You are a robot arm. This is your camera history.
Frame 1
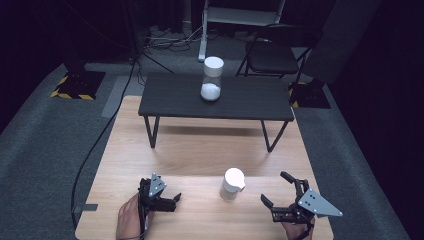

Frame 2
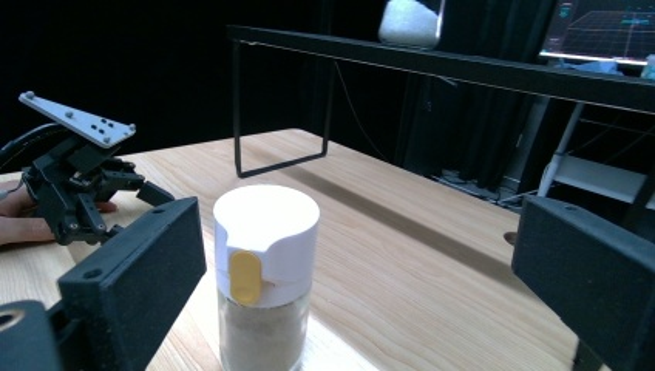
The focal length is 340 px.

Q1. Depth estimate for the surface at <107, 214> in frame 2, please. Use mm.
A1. 465 millimetres

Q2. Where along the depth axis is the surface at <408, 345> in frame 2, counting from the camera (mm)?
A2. 316 millimetres

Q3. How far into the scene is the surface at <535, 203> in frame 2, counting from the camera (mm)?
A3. 88 millimetres

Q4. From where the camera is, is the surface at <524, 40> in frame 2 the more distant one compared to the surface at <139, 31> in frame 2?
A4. yes

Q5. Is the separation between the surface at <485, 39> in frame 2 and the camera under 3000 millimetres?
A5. yes

